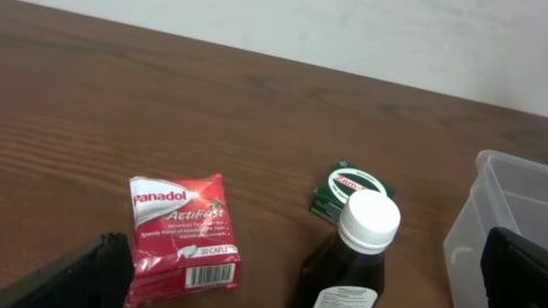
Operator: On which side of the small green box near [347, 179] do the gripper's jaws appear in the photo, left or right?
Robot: Left
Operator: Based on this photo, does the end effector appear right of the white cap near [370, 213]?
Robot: No
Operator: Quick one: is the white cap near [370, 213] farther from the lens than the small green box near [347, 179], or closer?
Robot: Closer
